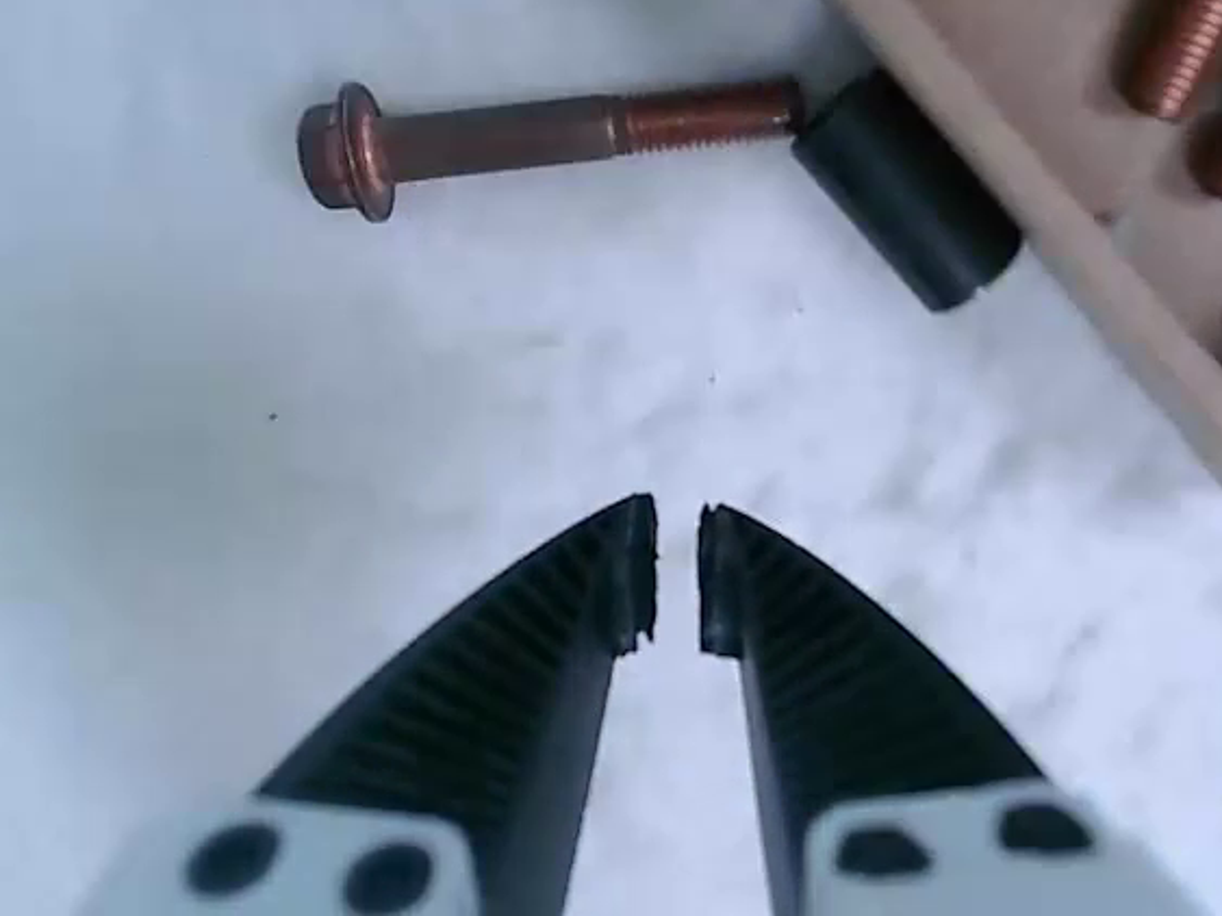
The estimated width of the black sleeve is 18 mm.
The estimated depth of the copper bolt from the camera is 150 mm.
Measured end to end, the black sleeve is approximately 37 mm.
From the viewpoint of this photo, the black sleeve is 144 mm away.
